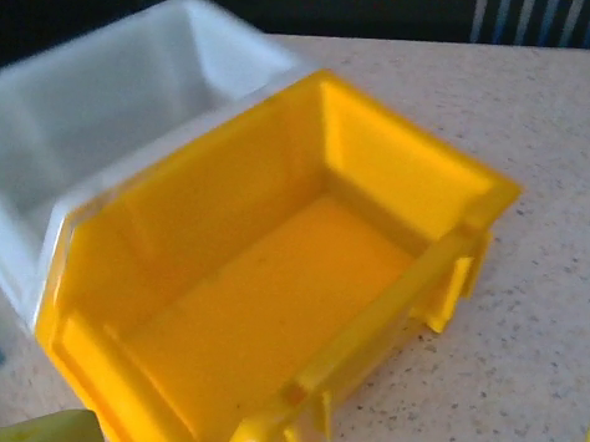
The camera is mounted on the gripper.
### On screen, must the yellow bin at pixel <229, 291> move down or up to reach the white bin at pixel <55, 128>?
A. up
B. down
A.

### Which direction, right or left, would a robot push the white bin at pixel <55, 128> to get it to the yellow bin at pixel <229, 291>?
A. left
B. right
B.

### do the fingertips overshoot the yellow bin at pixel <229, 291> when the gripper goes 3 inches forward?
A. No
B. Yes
A.

